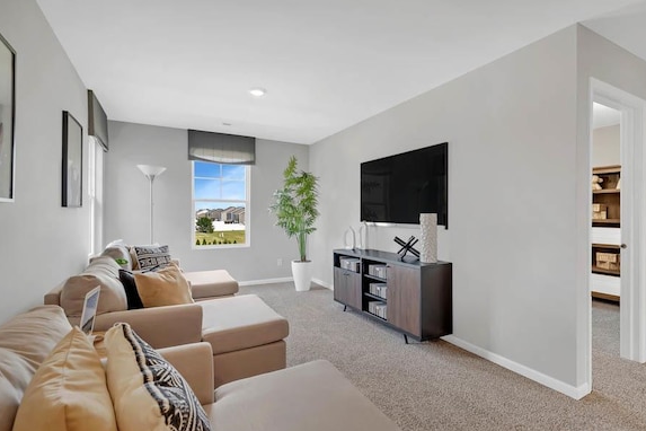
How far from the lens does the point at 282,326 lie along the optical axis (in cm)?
231

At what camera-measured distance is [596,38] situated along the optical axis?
2252 millimetres

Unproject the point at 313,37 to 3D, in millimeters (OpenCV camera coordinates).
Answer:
(-60, -1266, 2345)

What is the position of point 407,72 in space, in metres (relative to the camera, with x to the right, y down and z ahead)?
(0.76, -1.28, 2.92)

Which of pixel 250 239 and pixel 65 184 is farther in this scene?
pixel 250 239

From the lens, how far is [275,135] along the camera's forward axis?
17.7 ft

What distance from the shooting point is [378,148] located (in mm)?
4138

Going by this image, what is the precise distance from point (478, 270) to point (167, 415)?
2.65 m

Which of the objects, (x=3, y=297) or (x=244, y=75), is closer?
(x=3, y=297)

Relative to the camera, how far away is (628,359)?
8.65ft

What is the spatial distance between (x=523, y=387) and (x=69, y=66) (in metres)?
4.22

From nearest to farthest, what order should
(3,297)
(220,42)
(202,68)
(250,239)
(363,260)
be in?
(3,297), (220,42), (202,68), (363,260), (250,239)

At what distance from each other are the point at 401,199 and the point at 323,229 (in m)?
2.12

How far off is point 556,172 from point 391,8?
155 cm

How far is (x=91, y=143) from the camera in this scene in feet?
13.0

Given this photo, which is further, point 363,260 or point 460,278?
point 363,260

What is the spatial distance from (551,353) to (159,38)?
355 centimetres

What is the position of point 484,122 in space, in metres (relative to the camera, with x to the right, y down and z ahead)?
(1.37, -0.79, 2.74)

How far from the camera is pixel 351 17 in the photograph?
210cm

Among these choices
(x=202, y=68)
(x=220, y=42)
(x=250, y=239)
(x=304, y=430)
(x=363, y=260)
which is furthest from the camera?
(x=250, y=239)

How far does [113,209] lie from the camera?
463 centimetres

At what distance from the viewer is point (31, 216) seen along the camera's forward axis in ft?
6.26

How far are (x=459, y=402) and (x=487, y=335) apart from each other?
31.7 inches
